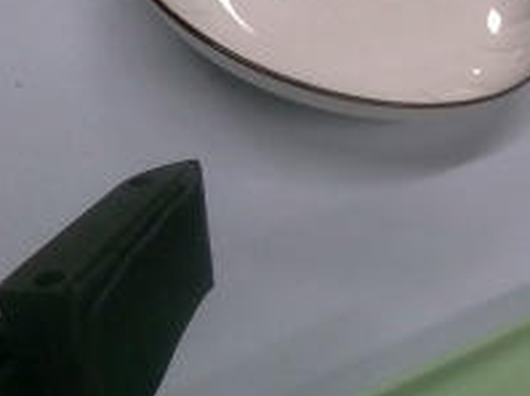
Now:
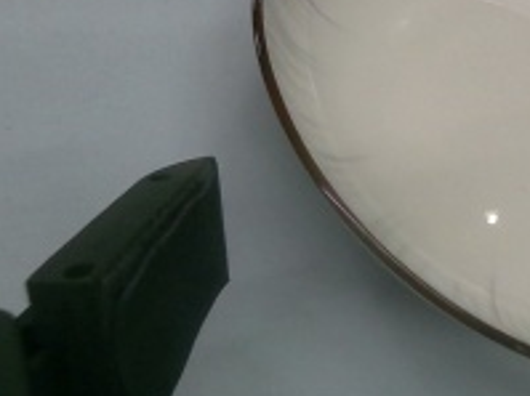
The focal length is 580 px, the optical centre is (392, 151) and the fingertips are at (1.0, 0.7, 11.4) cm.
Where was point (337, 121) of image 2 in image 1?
out of view
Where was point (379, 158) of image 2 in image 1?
[223, 12]
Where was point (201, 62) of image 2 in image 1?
out of view
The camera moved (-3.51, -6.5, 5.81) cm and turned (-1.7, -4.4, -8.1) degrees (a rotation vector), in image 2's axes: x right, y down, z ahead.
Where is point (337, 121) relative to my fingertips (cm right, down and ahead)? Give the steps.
In image 1: out of view, so can't triangulate
Estimated depth ≈ 15.5 cm
Right of the camera = (x - centre x) * depth / focal length = (337 - 392) * 15.5 / 580 = -1.5 cm
Down from the camera = (y - centre y) * depth / focal length = (121 - 151) * 15.5 / 580 = -0.8 cm
Offset = (right, down, depth) - fingertips = (-1.5, -0.8, 15.5) - (1.0, 0.7, 11.4) = (-2.5, -1.5, 4.1) cm
Between the fingers? no
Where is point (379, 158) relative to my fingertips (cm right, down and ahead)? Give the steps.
In image 1: (223, 12)
Lens distortion: small
Without the rotation = (223, 12) rotated by (1.7, 4.4, 8.1) degrees = (291, -23)
Parallax in y = -23 - 158 = -181 px
Pixels from centre = -23 - 151 = -174 px
Depth = (focal length * move down - pixels from centre * move ahead) / parallax = (580 * (-6.5) - (-174) * 5.81) / (-181) = (-3770 - (-1010.94)) / (-181) = -2759.06 / (-181) = 15.2 cm
Right of the camera = (x - centre x) * depth / focal length = (379 - 392) * 15.2 / 580 = -0.3 cm
Down from the camera = (y - centre y) * depth / focal length = (158 - 151) * 15.2 / 580 = 0.2 cm
Offset = (right, down, depth) - fingertips = (-0.3, 0.2, 15.2) - (1.0, 0.7, 11.4) = (-1.3, -0.5, 3.8) cm
Between the fingers? no
